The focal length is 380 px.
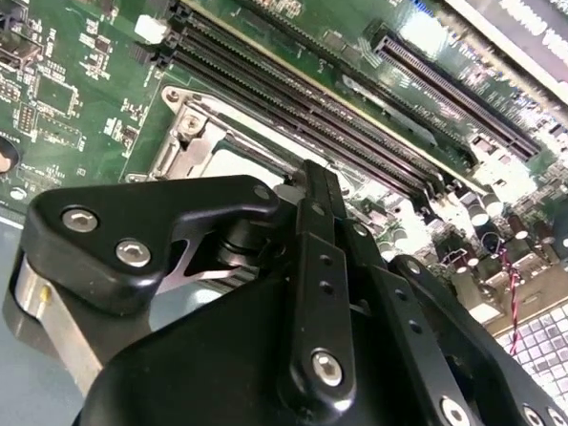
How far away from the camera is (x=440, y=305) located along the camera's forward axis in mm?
103

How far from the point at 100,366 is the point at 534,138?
0.619 ft

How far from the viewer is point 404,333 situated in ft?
0.253

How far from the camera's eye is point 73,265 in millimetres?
68

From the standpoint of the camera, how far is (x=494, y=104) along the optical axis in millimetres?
159

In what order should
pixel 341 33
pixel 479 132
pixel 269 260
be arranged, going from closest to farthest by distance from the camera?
pixel 269 260, pixel 341 33, pixel 479 132

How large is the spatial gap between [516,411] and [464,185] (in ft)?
0.376

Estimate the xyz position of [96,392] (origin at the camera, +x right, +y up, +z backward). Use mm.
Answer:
(-26, -25, -53)

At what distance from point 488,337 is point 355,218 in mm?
112

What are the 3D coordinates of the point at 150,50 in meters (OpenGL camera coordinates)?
(-0.048, 0.059, -0.135)

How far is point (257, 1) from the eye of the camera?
13.8 cm

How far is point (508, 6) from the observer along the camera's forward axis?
0.242 ft

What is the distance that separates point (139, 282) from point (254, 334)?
0.90 inches

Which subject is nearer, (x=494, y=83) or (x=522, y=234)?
(x=494, y=83)

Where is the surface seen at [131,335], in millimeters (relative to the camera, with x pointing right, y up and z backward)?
(-28, -22, -69)

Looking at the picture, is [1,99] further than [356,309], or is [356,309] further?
[1,99]

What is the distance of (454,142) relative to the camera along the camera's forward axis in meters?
0.167

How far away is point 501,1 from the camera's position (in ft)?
0.241

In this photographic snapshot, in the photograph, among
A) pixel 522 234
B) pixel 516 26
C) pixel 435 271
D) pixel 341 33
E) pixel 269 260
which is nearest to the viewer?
pixel 516 26

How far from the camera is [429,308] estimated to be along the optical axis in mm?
104

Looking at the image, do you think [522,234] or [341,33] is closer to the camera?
[341,33]

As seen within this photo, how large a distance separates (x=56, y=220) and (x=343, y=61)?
0.396 feet

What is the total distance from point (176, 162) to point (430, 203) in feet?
0.408
